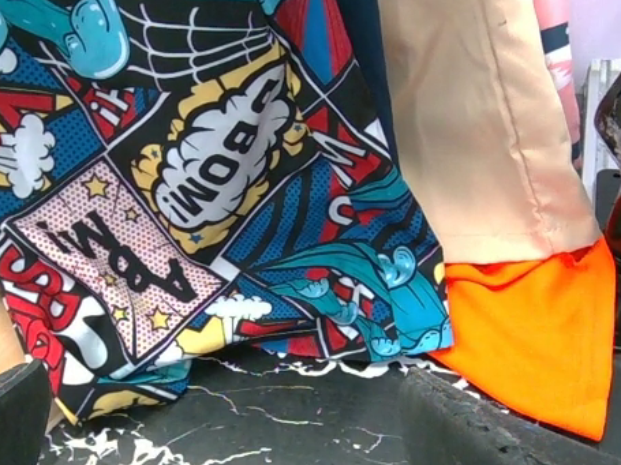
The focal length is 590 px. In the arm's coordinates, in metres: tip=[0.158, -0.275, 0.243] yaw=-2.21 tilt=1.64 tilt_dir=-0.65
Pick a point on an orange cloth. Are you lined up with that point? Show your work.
Orange cloth: pixel (530, 307)
Spot straight below the gripper: below the image
Error right in the image ~ 0.185 m
Error up in the image ~ 0.201 m
Image right, in the arm's axes = (cos(yaw), sin(yaw)) = (cos(-2.21), sin(-2.21)) = (-0.597, -0.803)
Image up, in the arm's axes = (-sin(yaw), cos(yaw)) = (0.803, -0.597)
Move = error right * image right + error up * image up = 0.185 * (-0.597, -0.803) + 0.201 * (0.803, -0.597) = (0.051, -0.269) m
New position = tip + move = (0.158, -0.275) + (0.051, -0.269) = (0.209, -0.544) m
Distance to move = sqrt(0.051**2 + (-0.269)**2) = 0.274 m
Lined up (within 0.02 m)? 0.274 >= 0.02, so no
